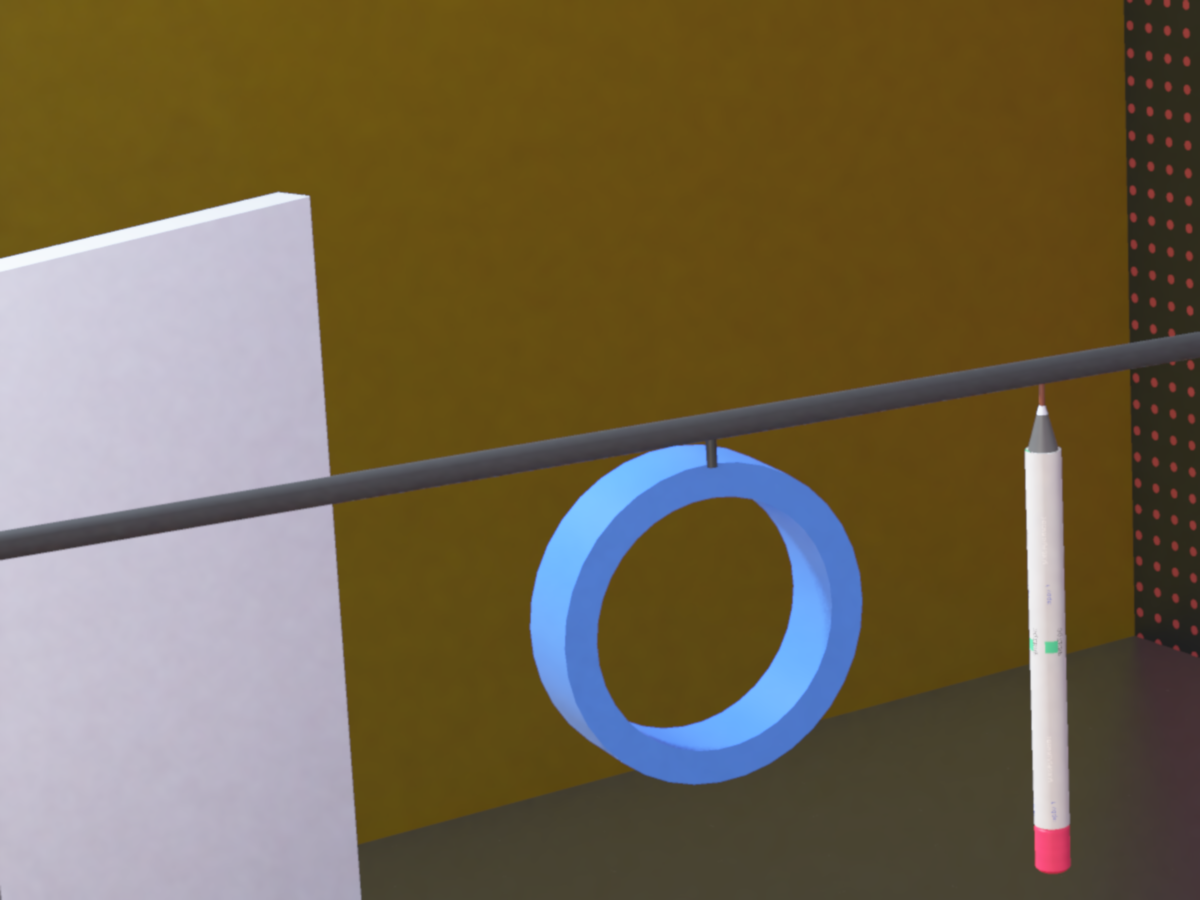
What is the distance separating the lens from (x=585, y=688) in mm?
1066

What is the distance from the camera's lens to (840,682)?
1.102 metres

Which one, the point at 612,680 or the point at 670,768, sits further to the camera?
the point at 612,680

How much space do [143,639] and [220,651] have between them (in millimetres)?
47

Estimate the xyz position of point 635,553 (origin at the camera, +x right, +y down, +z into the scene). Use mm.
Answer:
(44, 129, 4659)

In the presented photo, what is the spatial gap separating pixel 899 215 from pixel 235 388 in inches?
126.23

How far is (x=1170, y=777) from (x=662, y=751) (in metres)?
3.590

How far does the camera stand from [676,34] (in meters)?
4.550

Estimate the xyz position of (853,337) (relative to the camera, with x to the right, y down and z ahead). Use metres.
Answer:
(0.325, -0.144, 4.785)

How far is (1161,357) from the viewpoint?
112.2cm

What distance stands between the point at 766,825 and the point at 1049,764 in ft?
11.116

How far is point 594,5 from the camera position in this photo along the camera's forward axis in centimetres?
447.8

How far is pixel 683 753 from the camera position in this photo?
1084 millimetres

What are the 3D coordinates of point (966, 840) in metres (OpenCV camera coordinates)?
(0.434, 0.462, 4.419)

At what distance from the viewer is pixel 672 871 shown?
172.10 inches

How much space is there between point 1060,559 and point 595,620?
0.498ft

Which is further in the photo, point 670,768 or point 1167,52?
point 1167,52

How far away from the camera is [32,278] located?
1.546 meters

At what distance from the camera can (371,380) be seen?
14.448 ft

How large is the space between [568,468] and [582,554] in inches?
138.62

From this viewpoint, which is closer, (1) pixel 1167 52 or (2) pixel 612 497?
(2) pixel 612 497
